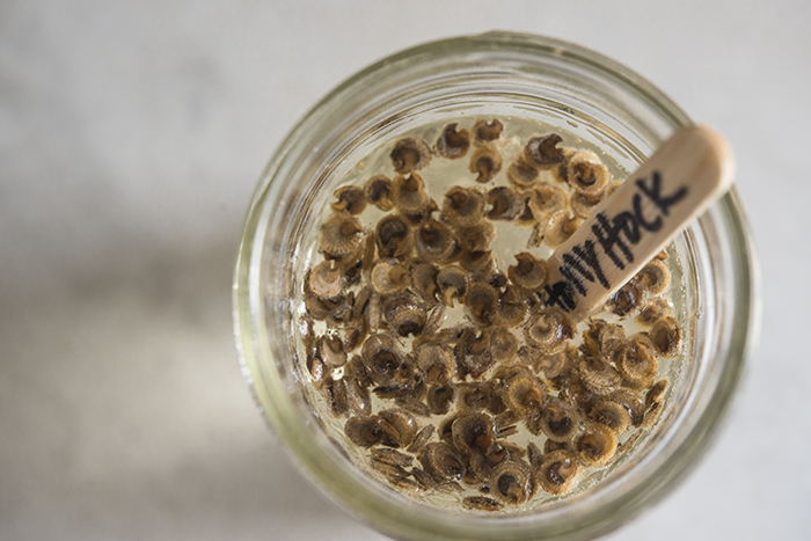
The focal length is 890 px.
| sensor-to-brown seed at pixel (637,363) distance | 17.7 centimeters |
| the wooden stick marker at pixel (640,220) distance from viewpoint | 14.3 centimeters |
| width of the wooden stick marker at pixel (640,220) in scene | 1.2 centimeters |
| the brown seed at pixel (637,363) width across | 0.8 centimeters |
